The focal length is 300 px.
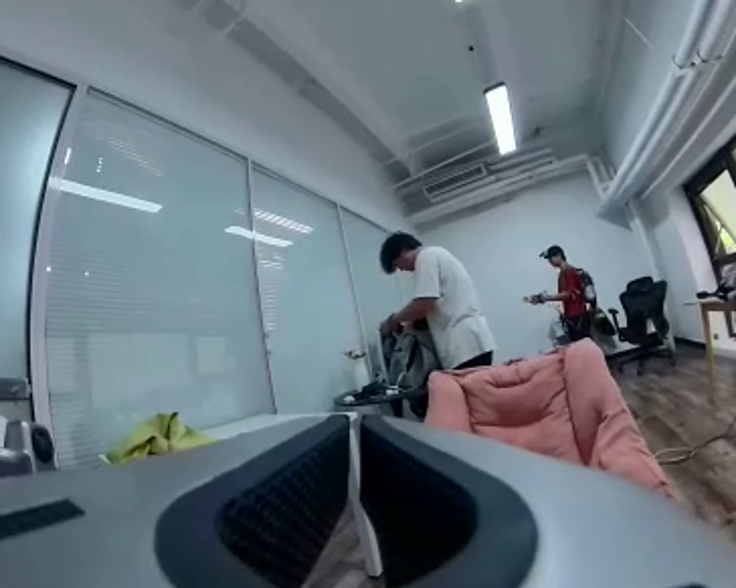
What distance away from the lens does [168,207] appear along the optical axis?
1.342m

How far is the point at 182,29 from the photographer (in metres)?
1.512

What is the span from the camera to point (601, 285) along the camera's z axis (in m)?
3.293

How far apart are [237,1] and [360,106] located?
1616 millimetres

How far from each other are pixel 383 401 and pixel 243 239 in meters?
1.236

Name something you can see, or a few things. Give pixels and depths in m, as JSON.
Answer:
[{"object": "armchair", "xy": [548, 393], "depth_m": 0.939}]

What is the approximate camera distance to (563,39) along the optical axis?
6.509ft

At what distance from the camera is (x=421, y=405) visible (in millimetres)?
1698

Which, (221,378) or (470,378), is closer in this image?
(470,378)

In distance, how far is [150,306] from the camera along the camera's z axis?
3.877 feet

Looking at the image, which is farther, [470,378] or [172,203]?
[172,203]

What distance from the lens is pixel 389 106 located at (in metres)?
2.946

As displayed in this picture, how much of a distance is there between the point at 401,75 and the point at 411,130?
87.5cm

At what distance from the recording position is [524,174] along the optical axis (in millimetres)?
3642

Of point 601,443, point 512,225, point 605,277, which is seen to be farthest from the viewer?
point 512,225

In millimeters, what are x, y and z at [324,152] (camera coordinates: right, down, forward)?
(-438, -1424, 2852)

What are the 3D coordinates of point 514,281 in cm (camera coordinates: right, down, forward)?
(200.0, -14.7, 393.2)

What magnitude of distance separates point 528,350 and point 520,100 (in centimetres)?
306.4
